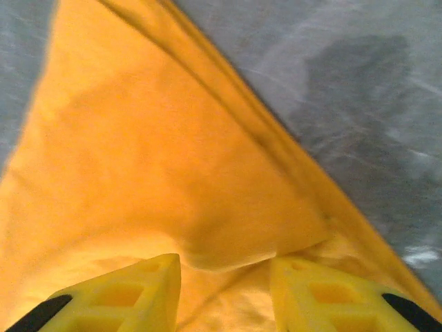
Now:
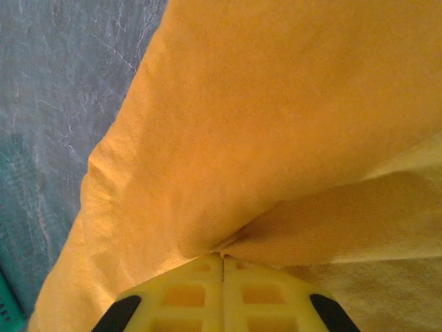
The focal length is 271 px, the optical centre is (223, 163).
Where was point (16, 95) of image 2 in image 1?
out of view
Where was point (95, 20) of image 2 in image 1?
out of view
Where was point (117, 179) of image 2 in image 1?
out of view
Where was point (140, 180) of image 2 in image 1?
[7, 250]
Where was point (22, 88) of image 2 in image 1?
out of view
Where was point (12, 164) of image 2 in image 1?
out of view
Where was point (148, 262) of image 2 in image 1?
[15, 304]
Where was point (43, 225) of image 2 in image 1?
out of view
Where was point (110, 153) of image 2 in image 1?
out of view
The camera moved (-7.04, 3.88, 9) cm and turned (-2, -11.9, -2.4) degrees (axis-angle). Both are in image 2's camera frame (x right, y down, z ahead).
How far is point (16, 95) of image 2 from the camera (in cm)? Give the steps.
Match in image 1: out of view, so can't triangulate
Estimated depth ≈ 19.3 cm
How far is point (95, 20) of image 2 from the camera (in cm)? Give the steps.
Match in image 1: out of view, so can't triangulate
Estimated depth ≈ 11.8 cm
